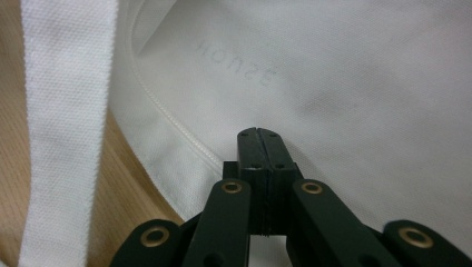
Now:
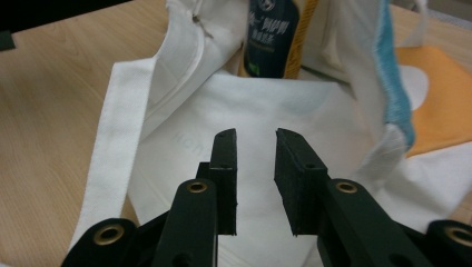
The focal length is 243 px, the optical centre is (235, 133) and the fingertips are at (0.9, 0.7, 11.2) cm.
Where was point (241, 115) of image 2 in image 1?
[302, 6]
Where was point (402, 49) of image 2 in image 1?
out of view
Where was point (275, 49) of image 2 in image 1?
out of view
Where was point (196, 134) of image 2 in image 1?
[230, 42]
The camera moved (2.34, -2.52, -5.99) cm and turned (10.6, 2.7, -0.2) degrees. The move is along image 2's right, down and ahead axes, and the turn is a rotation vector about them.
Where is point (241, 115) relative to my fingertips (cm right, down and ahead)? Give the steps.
Same point in image 1: (302, 6)
Lens distortion: small
Corrected for the turn = (302, 6) rotated by (-10.6, -2.7, 0.2) degrees = (286, 60)
Disparity in y = 60 - 115 = -55 px
Pixels from centre = 60 - 133 = -73 px
Depth = (focal length * move down - pixels from centre * move ahead) / disparity = (243 * (-2.52) - (-73) * (-5.99)) / (-55) = (-612.36 - 437.27) / (-55) = -1049.63 / (-55) = 19.1 cm
Right of the camera = (x - centre x) * depth / focal length = (241 - 235) * 19.1 / 243 = 0.5 cm
Down from the camera = (y - centre y) * depth / focal length = (115 - 133) * 19.1 / 243 = -1.4 cm
From the fingertips = (right, down, depth) - fingertips = (0.5, -1.4, 19.1) - (0.9, 0.7, 11.2) = (-0.4, -2.1, 7.9) cm
Between the fingers? no
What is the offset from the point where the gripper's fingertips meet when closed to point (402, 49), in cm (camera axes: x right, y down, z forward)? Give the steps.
Same point in image 1: out of view, so can't triangulate
Estimated depth ~ 23.2 cm
Right of the camera ~ 16.1 cm
Down from the camera ~ -8.1 cm
From the fingertips = (right, down, depth) - fingertips = (16.1, -8.1, 23.2) - (0.9, 0.7, 11.2) = (15.2, -8.8, 12.0) cm
Between the fingers? no
